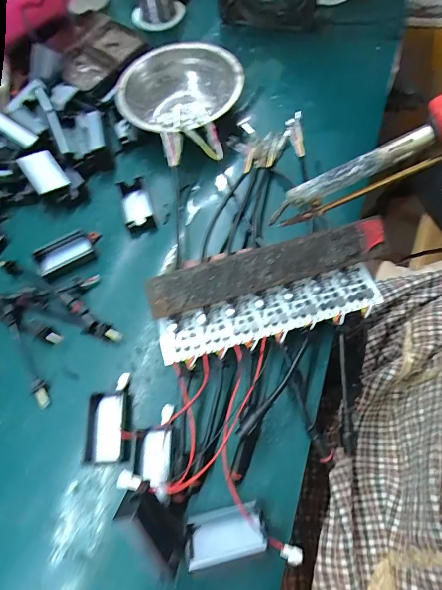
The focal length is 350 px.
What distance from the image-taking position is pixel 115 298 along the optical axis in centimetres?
31.6

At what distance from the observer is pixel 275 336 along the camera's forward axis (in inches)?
10.66

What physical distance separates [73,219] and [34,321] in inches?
4.40

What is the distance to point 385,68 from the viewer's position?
464 mm

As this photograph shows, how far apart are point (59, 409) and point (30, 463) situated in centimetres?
4.2

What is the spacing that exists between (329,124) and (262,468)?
0.56 metres

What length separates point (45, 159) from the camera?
355 millimetres

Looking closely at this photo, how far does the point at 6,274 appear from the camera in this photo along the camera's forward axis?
0.33 m

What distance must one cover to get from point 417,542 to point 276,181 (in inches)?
12.91

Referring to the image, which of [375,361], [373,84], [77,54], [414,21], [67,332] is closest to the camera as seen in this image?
[67,332]

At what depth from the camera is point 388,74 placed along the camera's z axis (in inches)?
18.93

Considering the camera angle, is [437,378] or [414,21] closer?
[437,378]

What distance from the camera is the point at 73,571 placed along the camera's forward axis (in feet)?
0.77

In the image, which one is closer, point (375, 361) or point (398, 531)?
point (398, 531)

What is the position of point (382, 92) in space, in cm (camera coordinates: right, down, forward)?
(23.9, -30.0, 52.0)

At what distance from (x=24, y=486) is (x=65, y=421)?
0.05m

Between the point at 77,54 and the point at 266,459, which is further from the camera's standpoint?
the point at 77,54

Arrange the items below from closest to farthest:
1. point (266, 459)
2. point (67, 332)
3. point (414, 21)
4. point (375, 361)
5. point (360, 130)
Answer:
point (266, 459) → point (67, 332) → point (375, 361) → point (360, 130) → point (414, 21)

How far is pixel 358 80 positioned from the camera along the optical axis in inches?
19.22

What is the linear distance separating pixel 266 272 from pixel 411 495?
22.8 cm

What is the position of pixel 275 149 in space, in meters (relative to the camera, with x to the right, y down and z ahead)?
(0.055, -0.147, 0.355)

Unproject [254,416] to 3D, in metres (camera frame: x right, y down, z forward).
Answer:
(0.022, 0.082, 0.238)

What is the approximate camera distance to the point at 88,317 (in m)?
0.30
